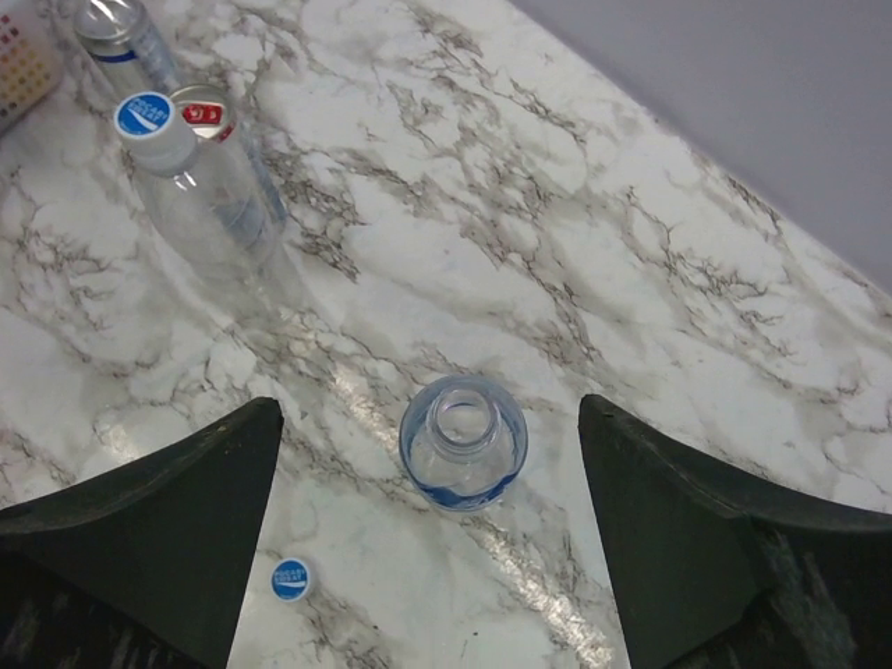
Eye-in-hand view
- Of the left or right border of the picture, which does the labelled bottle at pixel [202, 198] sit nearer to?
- left
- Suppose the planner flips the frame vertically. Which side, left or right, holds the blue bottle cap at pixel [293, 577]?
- left
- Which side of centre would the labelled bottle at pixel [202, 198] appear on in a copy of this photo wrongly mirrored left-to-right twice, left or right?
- left
